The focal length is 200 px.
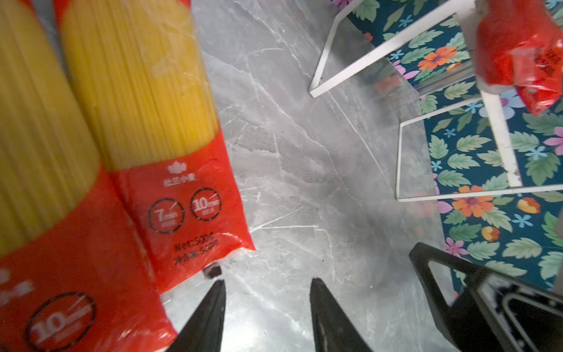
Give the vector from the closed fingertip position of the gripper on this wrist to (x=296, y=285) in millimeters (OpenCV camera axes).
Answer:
(29, 56, 113)

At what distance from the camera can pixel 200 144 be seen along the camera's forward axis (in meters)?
0.137

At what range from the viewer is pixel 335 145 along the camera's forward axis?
0.296 meters

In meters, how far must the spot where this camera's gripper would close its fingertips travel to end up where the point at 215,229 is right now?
0.058

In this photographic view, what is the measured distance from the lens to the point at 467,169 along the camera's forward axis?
1.957 ft

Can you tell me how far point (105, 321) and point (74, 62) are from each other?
13.5 cm

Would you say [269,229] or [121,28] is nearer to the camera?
[121,28]

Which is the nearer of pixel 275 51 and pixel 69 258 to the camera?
pixel 69 258

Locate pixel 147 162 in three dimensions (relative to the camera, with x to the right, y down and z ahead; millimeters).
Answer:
(-75, -9, 120)

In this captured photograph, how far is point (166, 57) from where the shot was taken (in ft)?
0.440

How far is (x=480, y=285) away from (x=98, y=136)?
23.1 centimetres

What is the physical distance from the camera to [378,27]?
0.468 metres

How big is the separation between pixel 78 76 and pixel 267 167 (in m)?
0.151

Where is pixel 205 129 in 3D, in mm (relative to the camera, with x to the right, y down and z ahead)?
(-47, -33, 143)

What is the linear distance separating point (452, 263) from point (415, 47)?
597 millimetres

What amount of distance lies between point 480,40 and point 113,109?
27.7 centimetres

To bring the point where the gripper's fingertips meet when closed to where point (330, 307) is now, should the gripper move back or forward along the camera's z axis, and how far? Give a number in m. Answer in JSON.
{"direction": "back", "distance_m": 0.022}

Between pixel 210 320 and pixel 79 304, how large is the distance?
0.067 m

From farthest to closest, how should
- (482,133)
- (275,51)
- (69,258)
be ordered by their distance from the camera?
(482,133)
(275,51)
(69,258)

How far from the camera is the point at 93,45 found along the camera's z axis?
116 mm

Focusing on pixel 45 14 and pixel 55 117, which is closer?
pixel 55 117

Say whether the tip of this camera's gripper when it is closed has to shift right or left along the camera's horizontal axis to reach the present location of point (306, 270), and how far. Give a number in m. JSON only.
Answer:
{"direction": "right", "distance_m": 0.042}

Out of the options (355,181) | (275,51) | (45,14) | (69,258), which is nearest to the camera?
(69,258)

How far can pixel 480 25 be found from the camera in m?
0.159

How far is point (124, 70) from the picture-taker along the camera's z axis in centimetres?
12.1

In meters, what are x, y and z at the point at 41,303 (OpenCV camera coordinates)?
(-0.094, 0.048, 0.080)

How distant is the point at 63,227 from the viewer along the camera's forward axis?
0.090 meters
